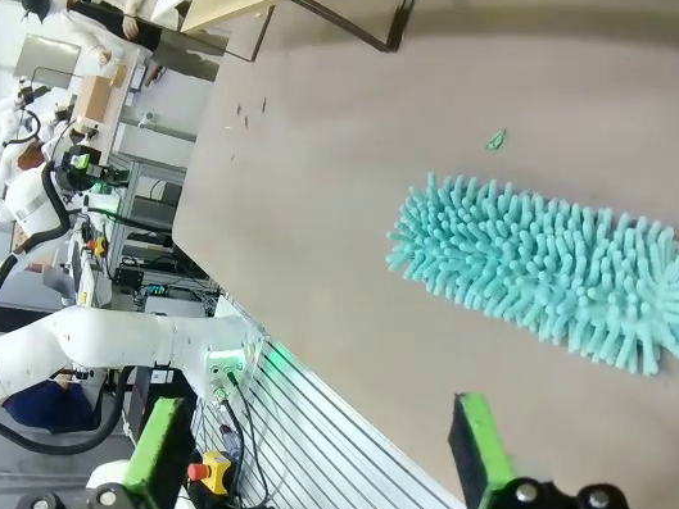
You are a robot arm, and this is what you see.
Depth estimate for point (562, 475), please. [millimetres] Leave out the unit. 318
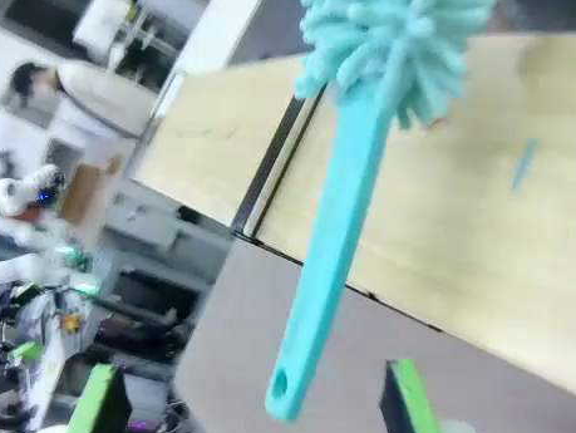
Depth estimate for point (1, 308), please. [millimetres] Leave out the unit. 510
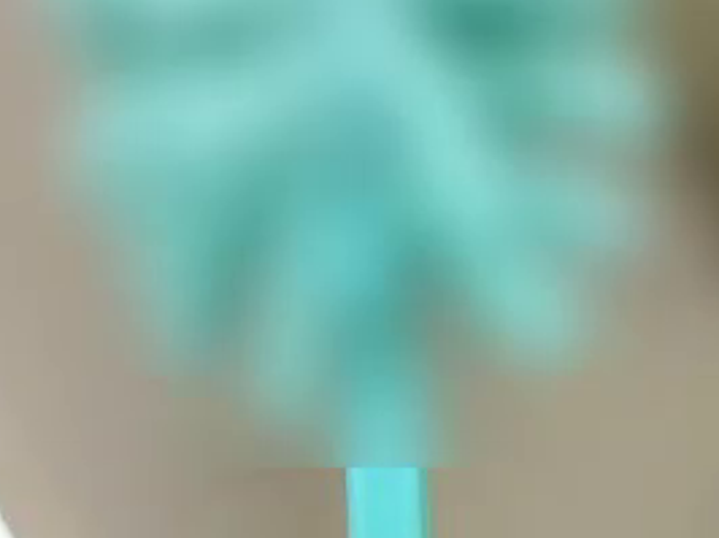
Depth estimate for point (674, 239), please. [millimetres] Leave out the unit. 557
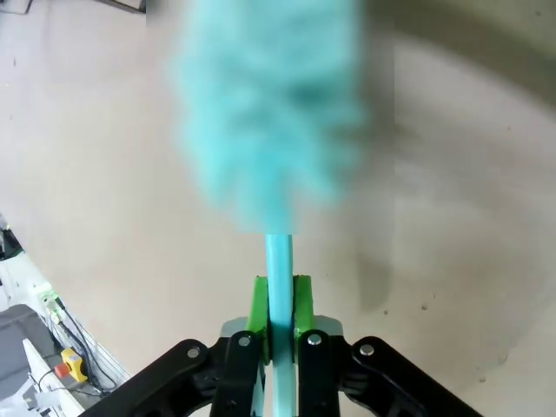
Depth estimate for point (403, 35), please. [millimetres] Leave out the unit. 158
